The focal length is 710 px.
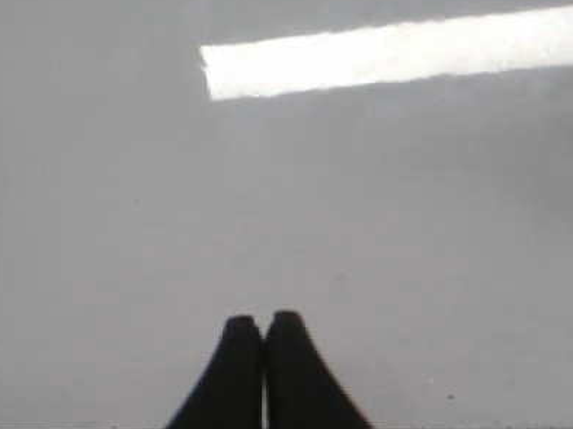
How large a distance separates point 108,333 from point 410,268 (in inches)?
4.83

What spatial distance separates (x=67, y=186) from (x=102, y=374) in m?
0.082

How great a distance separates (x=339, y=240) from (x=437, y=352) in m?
0.056

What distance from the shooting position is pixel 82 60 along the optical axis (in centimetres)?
32.4

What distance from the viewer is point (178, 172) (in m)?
0.303

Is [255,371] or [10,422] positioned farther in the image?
[10,422]

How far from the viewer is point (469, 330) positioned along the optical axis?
0.273 m

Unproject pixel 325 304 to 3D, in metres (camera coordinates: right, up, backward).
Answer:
(0.015, -0.035, -0.281)

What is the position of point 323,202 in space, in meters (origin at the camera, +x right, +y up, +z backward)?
(0.015, 0.005, -0.292)

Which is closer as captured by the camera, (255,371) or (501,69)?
(255,371)

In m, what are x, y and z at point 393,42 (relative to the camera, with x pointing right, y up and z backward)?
(0.047, 0.075, -0.309)

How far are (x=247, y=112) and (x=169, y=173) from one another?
43mm

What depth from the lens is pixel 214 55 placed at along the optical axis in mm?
317

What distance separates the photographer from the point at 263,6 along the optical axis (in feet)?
1.053

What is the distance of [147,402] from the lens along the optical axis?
0.278m

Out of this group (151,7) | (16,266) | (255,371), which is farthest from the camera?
(151,7)

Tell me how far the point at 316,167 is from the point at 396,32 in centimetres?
7.1

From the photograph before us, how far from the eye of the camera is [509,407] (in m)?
0.264

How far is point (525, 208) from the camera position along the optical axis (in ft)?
0.928

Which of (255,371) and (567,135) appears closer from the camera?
(255,371)

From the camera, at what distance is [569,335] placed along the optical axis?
26.9 centimetres

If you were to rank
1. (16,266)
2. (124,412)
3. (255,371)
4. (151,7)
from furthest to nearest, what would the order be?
(151,7)
(16,266)
(124,412)
(255,371)

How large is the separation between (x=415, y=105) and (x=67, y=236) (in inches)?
6.18
